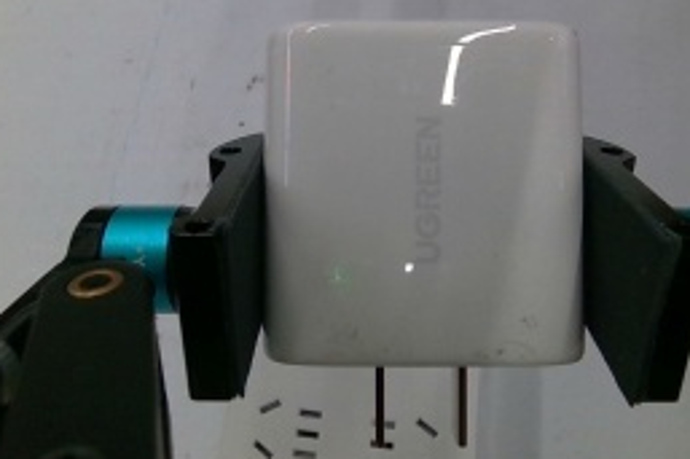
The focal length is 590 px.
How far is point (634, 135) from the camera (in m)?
0.253
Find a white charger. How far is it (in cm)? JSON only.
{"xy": [422, 165], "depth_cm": 7.7}
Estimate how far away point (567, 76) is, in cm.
8.1
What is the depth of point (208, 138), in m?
0.276
